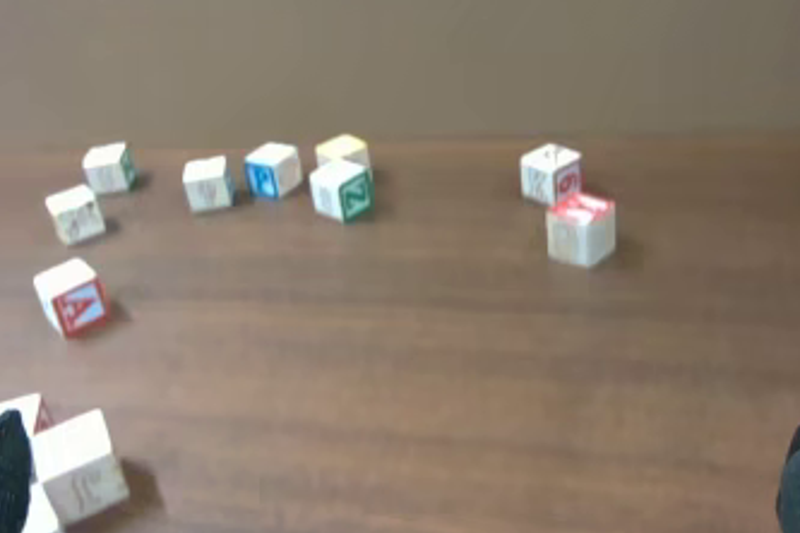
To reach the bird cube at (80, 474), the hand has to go left.
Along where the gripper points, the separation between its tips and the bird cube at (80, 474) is 16.8 centimetres.
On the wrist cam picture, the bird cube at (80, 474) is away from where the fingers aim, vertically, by 17.5 centimetres down.
